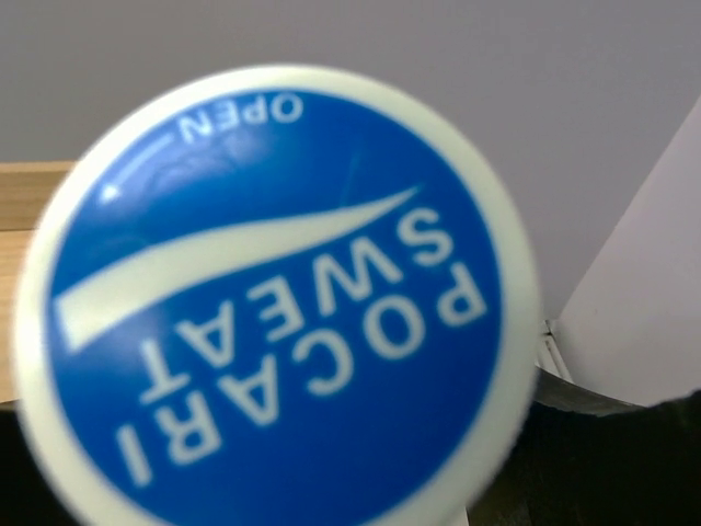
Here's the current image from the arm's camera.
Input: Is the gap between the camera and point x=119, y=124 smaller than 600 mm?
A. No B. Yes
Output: B
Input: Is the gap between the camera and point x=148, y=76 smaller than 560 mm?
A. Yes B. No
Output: A
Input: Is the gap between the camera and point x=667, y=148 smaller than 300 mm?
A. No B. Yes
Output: A
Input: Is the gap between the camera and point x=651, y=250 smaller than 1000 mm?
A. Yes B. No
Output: A
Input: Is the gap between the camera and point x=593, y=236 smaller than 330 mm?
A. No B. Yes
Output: A
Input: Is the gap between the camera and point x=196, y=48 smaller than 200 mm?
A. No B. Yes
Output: A
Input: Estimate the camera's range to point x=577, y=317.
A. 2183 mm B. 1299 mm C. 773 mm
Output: C
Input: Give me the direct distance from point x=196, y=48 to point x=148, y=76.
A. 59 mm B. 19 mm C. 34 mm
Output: A
